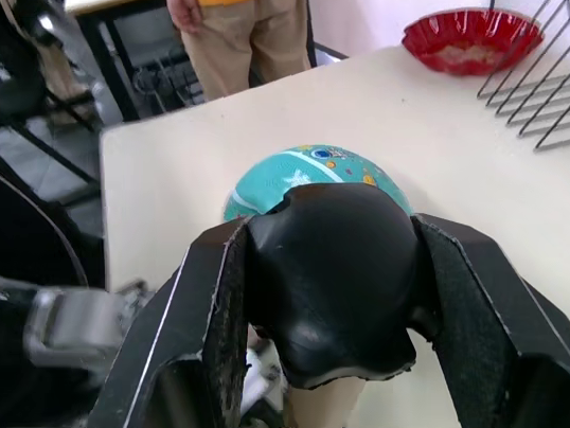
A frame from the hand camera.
distance camera the black T-handle at (328,282)
Report lengths in mm. about 79 mm
Which is closer to where the photo was taken from, pixel (43,331) or pixel (522,33)? pixel (43,331)
Pick the nearer of pixel (434,248) and pixel (554,134). pixel (434,248)
400 mm — is pixel (103,171) closer than that to the camera? nope
Looking at this photo, what's the depth of pixel (317,76)? Report lengths in mm. about 776 mm
What's the depth to pixel (262,202)? Report lengths in mm. about 329 mm
What is the Euclidean distance between the black T-handle at (328,282) and pixel (43,331)? Report lengths in mm. about 337 mm
Measure pixel (317,76) to pixel (434,248), straight line. Report lengths in mm. about 743 mm
